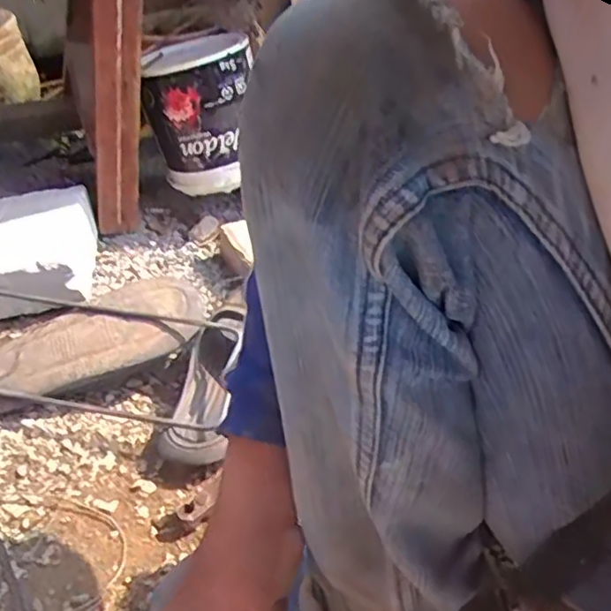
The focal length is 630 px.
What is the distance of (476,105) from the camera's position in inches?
7.95

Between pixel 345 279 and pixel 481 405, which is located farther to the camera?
pixel 481 405

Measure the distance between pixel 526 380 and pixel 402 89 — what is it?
126mm

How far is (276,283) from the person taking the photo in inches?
10.56

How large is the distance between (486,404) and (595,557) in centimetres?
9.3

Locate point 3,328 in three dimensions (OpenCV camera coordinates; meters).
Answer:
(-0.382, 0.030, 0.792)

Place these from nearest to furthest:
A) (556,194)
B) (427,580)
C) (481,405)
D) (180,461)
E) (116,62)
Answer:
(556,194) < (481,405) < (427,580) < (180,461) < (116,62)

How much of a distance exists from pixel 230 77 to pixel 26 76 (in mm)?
832

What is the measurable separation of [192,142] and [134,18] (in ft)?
0.59

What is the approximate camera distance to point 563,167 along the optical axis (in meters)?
0.22

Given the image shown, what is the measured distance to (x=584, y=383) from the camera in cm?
25.4

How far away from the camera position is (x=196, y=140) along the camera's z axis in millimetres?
913

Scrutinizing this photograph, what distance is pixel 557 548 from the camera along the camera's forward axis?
306mm

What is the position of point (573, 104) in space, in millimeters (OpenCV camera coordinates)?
(92, -69, 214)

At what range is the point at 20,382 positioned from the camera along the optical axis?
2.161 feet

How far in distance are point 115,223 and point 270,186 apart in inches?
30.68

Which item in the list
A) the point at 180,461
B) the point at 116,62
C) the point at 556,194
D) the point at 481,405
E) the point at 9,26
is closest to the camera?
the point at 556,194

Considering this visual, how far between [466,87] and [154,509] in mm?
507

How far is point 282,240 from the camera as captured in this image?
0.819ft

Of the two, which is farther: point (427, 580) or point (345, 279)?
point (427, 580)

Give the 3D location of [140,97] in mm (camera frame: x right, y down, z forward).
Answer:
(-233, -294, 887)

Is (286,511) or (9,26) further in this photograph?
(9,26)

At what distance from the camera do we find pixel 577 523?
29.8cm
